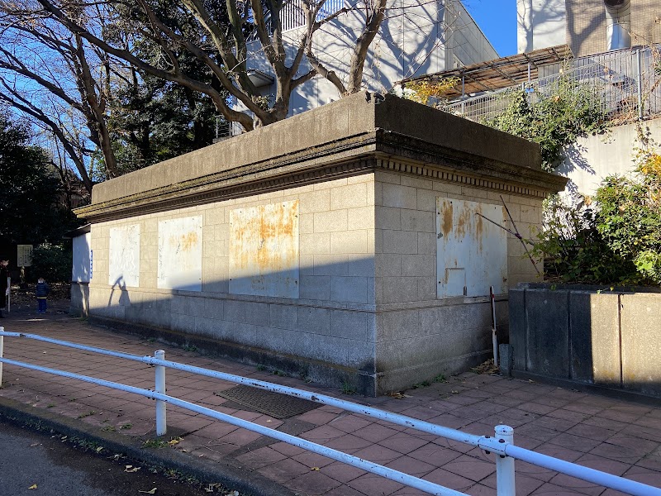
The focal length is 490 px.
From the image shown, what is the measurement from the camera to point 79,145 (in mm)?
23969

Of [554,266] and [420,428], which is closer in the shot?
[420,428]

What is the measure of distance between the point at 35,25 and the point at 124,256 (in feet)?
25.2

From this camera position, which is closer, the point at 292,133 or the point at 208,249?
the point at 292,133

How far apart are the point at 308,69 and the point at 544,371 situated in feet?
49.8

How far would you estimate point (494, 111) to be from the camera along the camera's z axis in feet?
44.8

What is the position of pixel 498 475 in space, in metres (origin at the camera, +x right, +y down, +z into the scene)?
(0.76, 1.03, 2.22)

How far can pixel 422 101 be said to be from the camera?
1470cm

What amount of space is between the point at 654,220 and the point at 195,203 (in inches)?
277

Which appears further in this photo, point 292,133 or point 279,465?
point 292,133

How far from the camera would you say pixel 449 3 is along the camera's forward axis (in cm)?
1623

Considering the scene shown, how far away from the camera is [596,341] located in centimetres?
586

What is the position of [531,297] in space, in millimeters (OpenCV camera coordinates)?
(2660, 650, 6504)

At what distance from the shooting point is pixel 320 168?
6.39 m

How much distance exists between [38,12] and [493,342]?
12678 mm

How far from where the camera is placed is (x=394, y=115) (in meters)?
6.07

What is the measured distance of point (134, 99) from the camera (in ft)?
69.2

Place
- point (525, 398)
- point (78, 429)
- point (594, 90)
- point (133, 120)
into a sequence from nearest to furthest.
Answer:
point (78, 429) < point (525, 398) < point (594, 90) < point (133, 120)

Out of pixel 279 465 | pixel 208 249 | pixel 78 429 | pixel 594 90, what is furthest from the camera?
pixel 594 90

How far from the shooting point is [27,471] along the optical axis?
4016 millimetres

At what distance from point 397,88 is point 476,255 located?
36.7 feet

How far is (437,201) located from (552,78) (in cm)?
868

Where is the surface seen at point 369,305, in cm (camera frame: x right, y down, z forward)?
(47, 68, 584)
